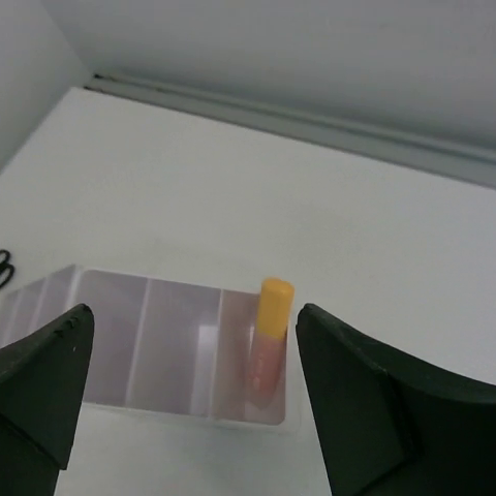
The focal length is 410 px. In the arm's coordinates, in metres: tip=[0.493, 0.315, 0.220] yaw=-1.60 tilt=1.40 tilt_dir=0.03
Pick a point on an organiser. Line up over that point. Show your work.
Organiser: at (171, 346)
Spot straight below the gripper: (277, 399)
Offset right in the picture ≈ -0.068 m
Offset up in the picture ≈ 0.037 m
Picture right, in the arm's axes = (cos(yaw), sin(yaw)) = (cos(-1.60), sin(-1.60)) = (-0.029, -1.000)
Picture up, in the arm's axes = (-sin(yaw), cos(yaw)) = (1.000, -0.029)
Move = offset right × picture right + offset up × picture up = -0.068 × (-0.029, -1.000) + 0.037 × (1.000, -0.029) = (0.039, 0.067) m
Target = tip + move = (0.493, 0.315) + (0.039, 0.067) = (0.532, 0.382) m
Length of the move = √(0.039² + 0.067²) = 0.078 m
Lined up already (within 0.02 m)? 0.078 ≥ 0.02, so no
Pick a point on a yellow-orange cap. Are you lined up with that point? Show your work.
Yellow-orange cap: at (274, 307)
Spot straight below the gripper: (277, 399)
Offset right in the picture ≈ 0.009 m
Offset up in the picture ≈ 0.054 m
Picture right, in the arm's axes = (cos(yaw), sin(yaw)) = (cos(-1.60), sin(-1.60)) = (-0.029, -1.000)
Picture up, in the arm's axes = (-sin(yaw), cos(yaw)) = (1.000, -0.029)
Move = offset right × picture right + offset up × picture up = 0.009 × (-0.029, -1.000) + 0.054 × (1.000, -0.029) = (0.054, -0.011) m
Target = tip + move = (0.493, 0.315) + (0.054, -0.011) = (0.547, 0.304) m
Length of the move = √(0.054² + (-0.011)²) = 0.055 m
Lined up (within 0.02 m)? 0.055 ≥ 0.02, so no
